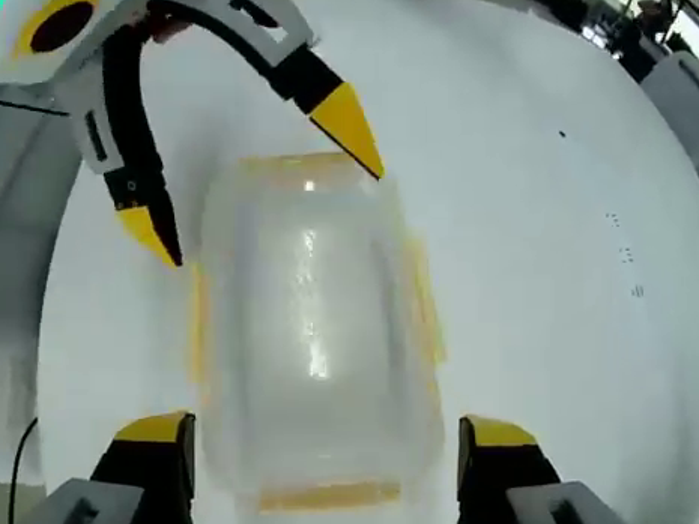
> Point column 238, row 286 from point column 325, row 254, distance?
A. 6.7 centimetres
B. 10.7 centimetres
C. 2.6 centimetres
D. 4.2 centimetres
A
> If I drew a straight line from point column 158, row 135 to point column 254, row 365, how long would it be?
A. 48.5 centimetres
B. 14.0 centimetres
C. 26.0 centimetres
C
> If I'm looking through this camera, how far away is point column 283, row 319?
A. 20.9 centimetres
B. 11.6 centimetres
A
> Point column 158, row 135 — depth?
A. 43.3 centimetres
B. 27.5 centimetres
B
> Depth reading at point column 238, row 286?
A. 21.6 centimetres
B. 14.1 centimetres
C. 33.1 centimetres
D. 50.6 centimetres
A
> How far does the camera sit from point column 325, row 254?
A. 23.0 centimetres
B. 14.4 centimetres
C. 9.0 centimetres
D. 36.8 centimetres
A
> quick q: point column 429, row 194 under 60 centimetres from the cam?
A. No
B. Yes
B
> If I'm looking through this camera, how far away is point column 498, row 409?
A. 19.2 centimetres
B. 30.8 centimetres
A
